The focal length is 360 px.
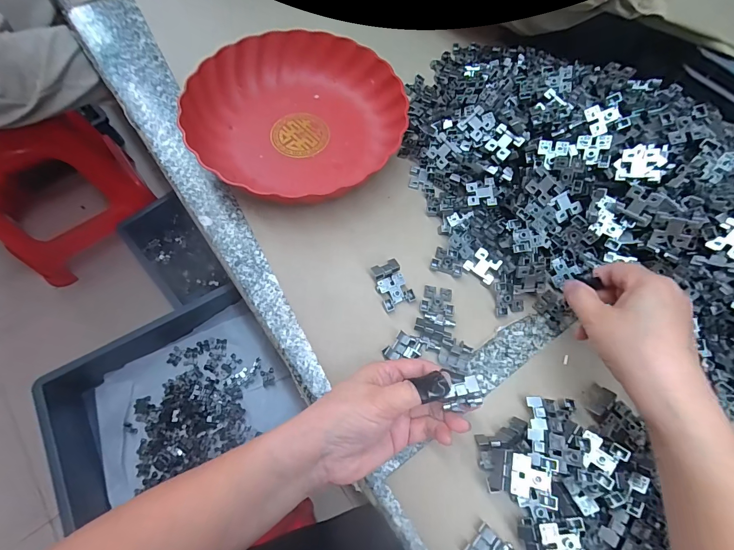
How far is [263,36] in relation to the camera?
17.58 inches

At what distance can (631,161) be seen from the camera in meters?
0.327

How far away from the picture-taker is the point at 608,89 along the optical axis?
0.358 meters

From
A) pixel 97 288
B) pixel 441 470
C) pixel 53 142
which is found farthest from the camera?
pixel 97 288

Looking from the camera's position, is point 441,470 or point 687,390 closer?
point 687,390

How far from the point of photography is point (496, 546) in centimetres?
27.3

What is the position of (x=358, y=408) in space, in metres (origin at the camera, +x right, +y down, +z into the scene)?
(-0.006, 0.090, 0.245)

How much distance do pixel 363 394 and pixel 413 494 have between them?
0.363ft

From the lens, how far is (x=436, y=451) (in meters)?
0.305

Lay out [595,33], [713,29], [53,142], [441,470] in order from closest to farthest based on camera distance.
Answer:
[441,470] < [713,29] < [595,33] < [53,142]

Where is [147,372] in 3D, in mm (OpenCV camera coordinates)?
(-576, 255, 944)

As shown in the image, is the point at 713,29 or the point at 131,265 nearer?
the point at 713,29

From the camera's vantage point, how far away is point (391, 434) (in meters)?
0.278

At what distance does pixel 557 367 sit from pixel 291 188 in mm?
331

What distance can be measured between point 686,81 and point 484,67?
0.215 m

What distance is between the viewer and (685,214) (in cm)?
31.0

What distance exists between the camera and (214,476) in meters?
0.248

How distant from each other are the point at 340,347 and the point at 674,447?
243 mm

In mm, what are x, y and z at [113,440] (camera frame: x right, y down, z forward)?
(-615, 402, 873)

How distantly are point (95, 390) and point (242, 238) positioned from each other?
32.69 inches

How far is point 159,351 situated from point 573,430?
0.992 metres

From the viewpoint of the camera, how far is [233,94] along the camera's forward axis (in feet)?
1.499

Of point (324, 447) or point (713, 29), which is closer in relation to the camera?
point (324, 447)
